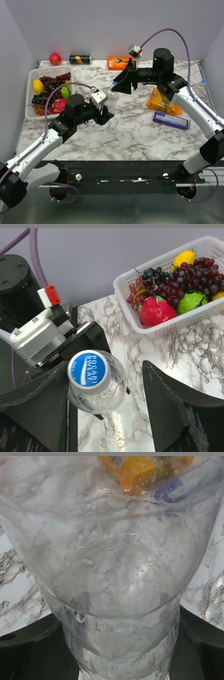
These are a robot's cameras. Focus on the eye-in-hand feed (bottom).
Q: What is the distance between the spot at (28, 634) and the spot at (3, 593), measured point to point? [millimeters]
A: 324 millimetres
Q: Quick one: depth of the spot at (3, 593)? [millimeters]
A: 368 millimetres.
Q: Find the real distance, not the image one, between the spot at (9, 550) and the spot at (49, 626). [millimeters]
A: My estimate is 351 millimetres.
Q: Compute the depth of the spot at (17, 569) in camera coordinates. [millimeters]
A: It's about 385 millimetres away.
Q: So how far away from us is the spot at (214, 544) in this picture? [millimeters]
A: Approximately 396 millimetres.
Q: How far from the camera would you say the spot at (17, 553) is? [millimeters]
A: Roughly 396 millimetres from the viewpoint.
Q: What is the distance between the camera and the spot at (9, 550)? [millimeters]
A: The spot at (9, 550) sits about 399 millimetres away.
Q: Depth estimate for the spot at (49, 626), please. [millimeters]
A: Approximately 91 millimetres.
